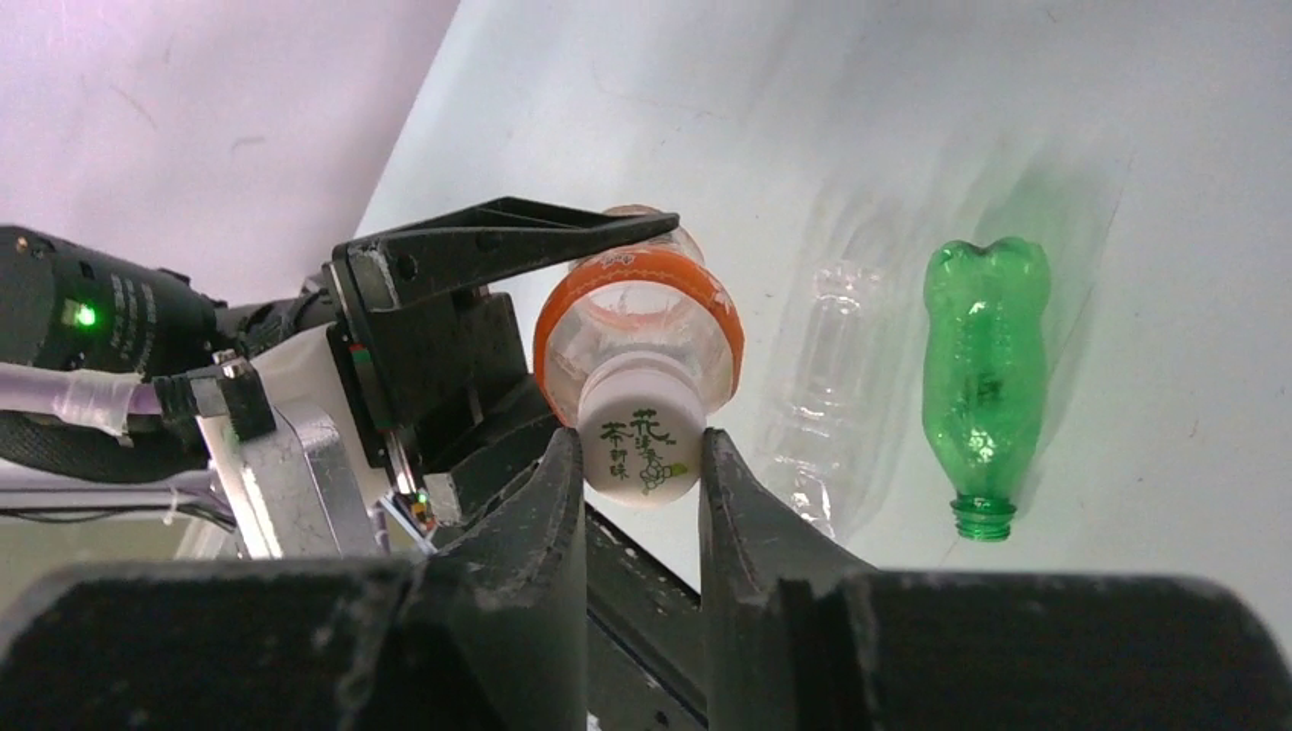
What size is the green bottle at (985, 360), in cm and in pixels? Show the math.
True size ≈ 15.3 cm
Edge pixels: (983, 539), (987, 247)
Size in the image = √((987 − 983)² + (539 − 247)²) = 292 px
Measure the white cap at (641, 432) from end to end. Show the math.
True size ≈ 3.4 cm
Edge pixels: (641, 354), (641, 506)
Size in the image = 506 − 354 = 152 px
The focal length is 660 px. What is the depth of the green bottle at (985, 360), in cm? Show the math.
Depth = focal length × true size ÷ size in the image = 660 × 15.3 ÷ 292 = 34.6 cm
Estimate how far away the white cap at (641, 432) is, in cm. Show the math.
Depth = focal length × true size ÷ size in the image = 660 × 3.4 ÷ 152 = 14.8 cm
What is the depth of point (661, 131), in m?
0.53
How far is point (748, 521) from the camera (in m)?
0.09
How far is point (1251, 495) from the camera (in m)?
0.31
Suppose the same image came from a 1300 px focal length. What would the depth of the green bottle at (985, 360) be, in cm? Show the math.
Depth = focal length × true size ÷ size in the image = 1300 × 15.3 ÷ 292 = 68.1 cm
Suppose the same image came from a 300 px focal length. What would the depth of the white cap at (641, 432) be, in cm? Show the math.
Depth = focal length × true size ÷ size in the image = 300 × 3.4 ÷ 152 = 6.7 cm
